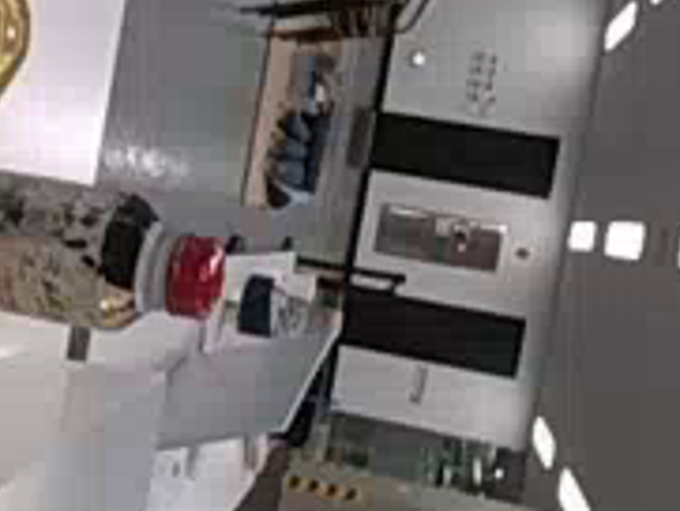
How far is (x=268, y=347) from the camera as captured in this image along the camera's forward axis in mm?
1175

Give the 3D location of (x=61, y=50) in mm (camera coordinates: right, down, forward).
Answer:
(-161, -119, 460)

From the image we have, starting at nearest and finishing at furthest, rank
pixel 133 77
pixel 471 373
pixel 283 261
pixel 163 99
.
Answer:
pixel 283 261, pixel 133 77, pixel 163 99, pixel 471 373

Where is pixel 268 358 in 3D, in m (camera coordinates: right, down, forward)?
(-0.100, 0.142, 1.124)

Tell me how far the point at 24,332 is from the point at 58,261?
15.6cm

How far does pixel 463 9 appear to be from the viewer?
8.111 meters

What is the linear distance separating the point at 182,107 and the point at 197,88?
16.9 cm

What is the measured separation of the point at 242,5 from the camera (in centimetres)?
368.2

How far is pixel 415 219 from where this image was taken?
8.365 metres

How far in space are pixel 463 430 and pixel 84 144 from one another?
26.913ft

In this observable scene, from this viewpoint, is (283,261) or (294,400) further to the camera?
(283,261)

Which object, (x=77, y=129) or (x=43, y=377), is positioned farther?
(x=77, y=129)

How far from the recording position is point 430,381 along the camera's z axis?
8.415m

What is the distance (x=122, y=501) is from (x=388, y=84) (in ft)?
26.350

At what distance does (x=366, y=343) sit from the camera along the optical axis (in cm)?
851.6

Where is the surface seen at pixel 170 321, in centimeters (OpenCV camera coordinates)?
(-23.7, 9.1, 112.8)

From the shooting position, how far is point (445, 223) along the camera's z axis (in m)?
8.315

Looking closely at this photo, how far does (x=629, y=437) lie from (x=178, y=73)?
4110 millimetres

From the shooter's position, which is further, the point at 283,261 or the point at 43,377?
the point at 283,261

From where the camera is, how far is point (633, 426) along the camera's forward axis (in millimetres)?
5545

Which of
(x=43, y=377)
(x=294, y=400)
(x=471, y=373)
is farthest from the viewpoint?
(x=471, y=373)

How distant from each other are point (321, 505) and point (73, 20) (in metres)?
7.285

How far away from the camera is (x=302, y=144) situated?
520.5cm
